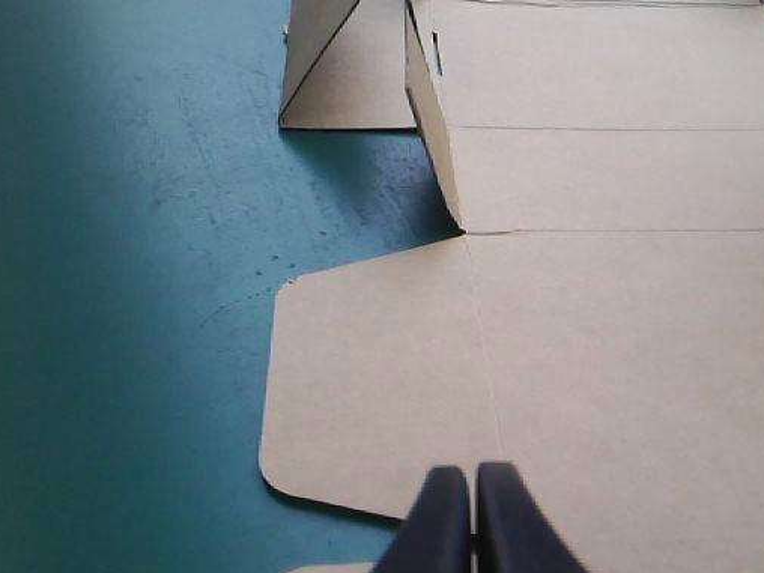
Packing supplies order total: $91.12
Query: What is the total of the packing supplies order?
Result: The order total is $91.12.
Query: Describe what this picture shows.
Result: An unfolded brown cardboard box with creases and flaps lies on a teal surface, with the dark tips of a gripper at the bottom edge.
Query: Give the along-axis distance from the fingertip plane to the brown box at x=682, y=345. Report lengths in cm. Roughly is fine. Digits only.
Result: 24
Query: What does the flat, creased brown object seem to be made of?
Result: Thin cardboard
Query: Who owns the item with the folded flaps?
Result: I can't tell from the photo who owns it.
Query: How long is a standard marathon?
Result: About 42.2 kilometres
